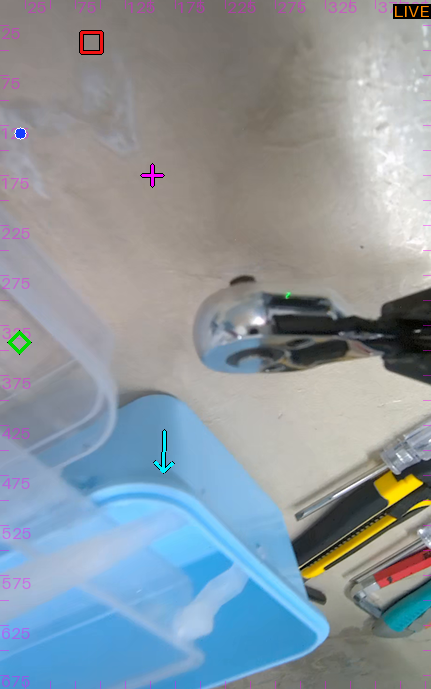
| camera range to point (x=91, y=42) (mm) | 112 |
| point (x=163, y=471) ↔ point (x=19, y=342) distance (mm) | 95 |
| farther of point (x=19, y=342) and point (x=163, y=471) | point (x=19, y=342) |
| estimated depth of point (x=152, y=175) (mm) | 132 |
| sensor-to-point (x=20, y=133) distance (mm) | 123 |
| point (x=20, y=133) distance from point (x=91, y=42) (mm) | 40 |
